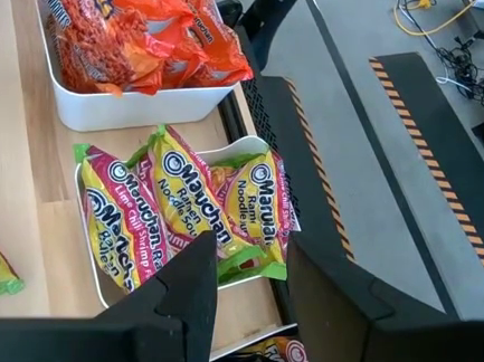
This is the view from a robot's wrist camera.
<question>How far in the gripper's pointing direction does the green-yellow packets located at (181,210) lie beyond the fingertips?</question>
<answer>20 centimetres</answer>
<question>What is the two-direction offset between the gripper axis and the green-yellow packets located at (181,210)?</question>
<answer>Left by 4 centimetres / down by 8 centimetres</answer>
